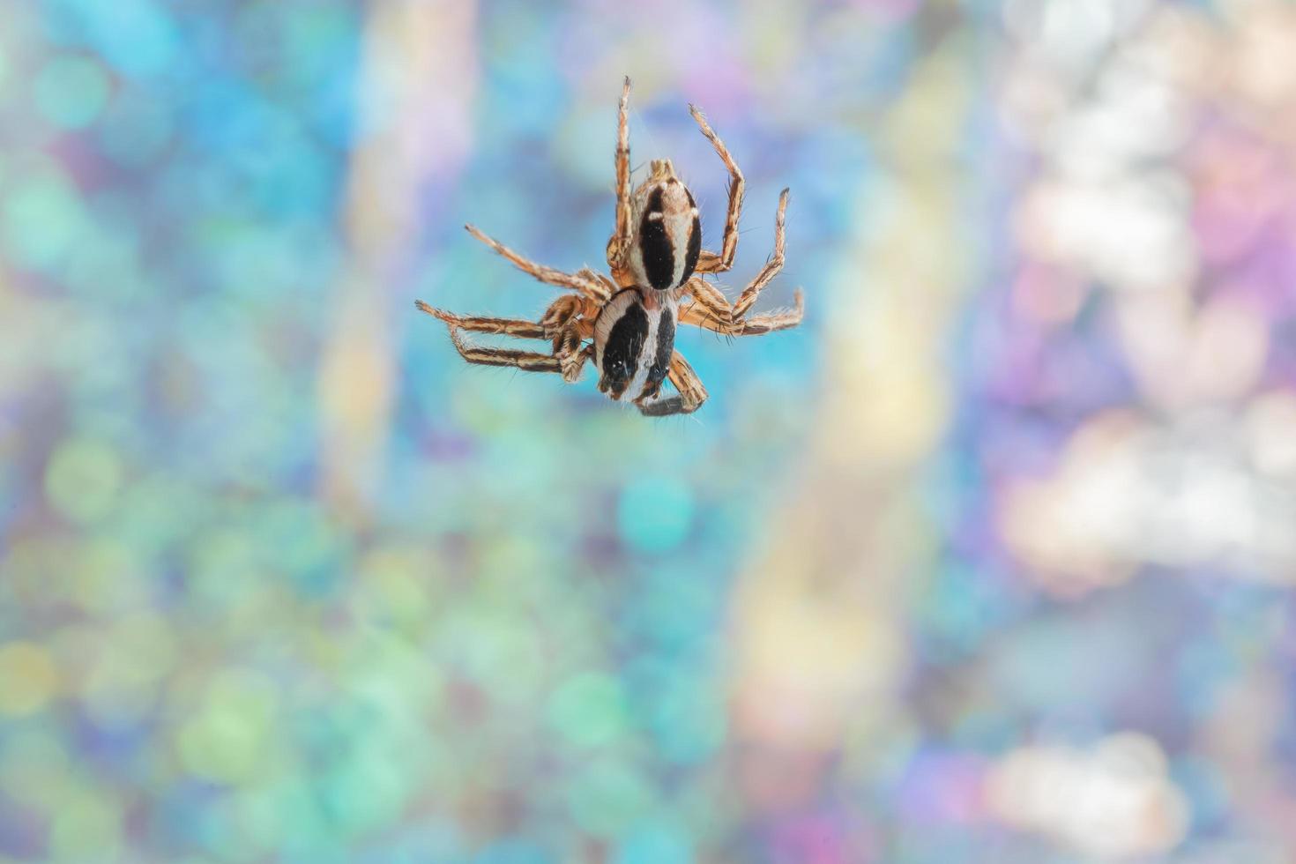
Looking through the camera, the surface at (644, 322) is about 0.05 meters away.
Looking through the camera, the jumping spider at (639, 290) is about 0.05 meters away.
The range from the camera to the surface at (645, 326) is 0.05 meters.
